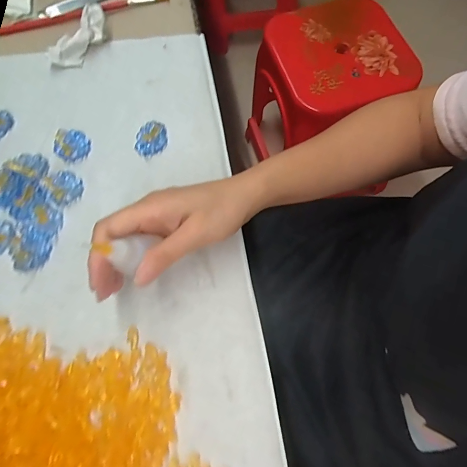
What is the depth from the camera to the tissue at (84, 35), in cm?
35.5
